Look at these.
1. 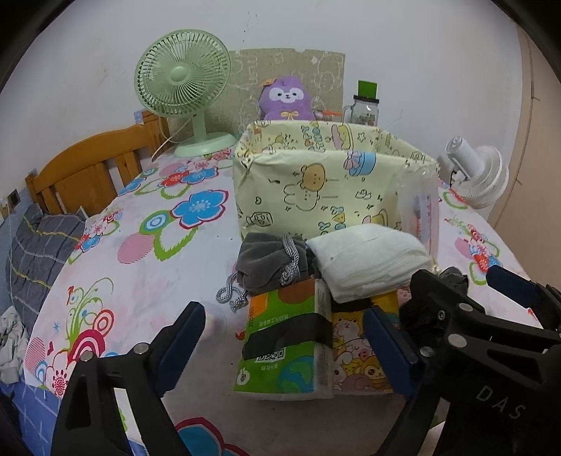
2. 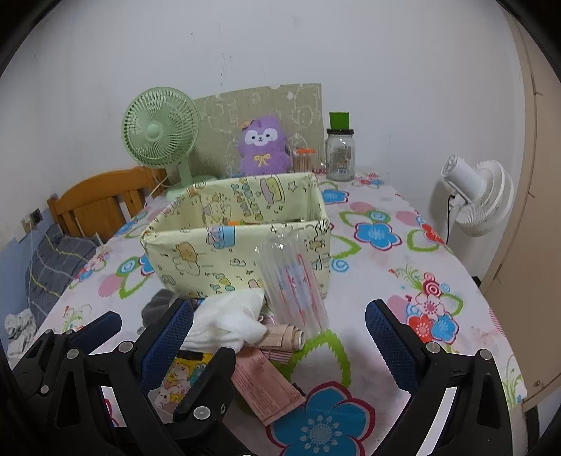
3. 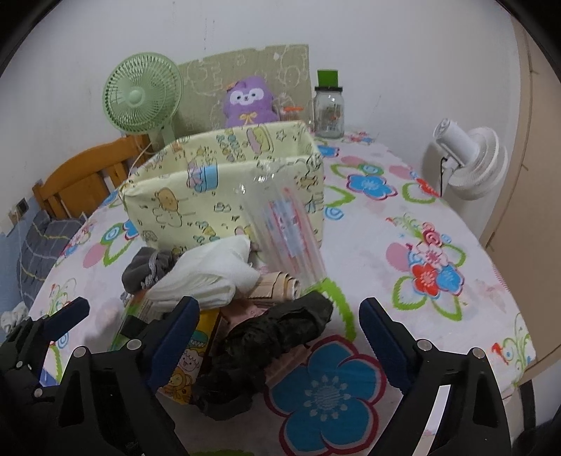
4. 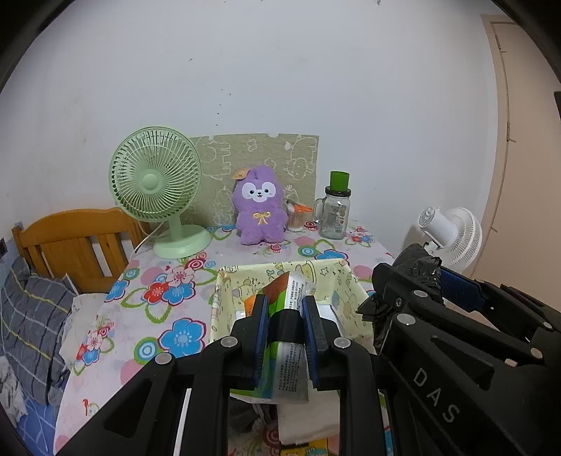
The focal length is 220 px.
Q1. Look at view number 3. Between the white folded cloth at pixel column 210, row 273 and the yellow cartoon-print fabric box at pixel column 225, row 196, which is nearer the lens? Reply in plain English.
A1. the white folded cloth

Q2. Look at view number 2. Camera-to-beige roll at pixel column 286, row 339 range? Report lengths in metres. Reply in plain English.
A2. Estimated at 0.159 m.

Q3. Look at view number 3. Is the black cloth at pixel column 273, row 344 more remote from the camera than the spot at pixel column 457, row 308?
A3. No

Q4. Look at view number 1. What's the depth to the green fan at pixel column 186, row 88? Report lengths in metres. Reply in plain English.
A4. About 0.324 m from the camera.

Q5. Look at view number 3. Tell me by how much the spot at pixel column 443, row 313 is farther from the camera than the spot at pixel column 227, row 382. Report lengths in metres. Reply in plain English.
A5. Just about 0.054 m.

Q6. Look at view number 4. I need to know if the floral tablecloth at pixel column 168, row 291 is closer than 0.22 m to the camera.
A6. No

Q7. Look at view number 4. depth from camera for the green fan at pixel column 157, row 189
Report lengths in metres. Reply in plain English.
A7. 0.377 m or so.

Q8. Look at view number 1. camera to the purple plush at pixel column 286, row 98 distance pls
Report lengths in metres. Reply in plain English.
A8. 0.462 m.

